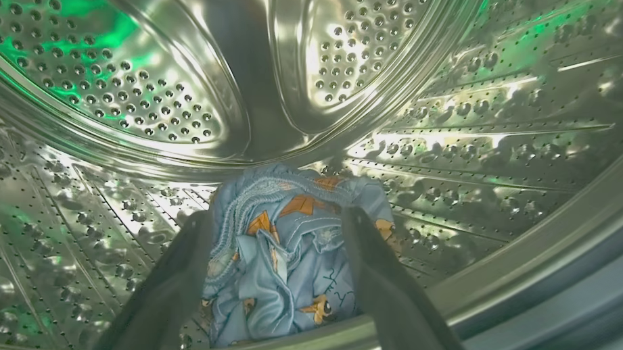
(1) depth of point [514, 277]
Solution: 6 in.
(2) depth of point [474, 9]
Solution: 11 in.
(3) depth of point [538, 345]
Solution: 5 in.
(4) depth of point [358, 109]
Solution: 13 in.
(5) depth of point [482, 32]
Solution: 11 in.
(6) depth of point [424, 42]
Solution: 12 in.
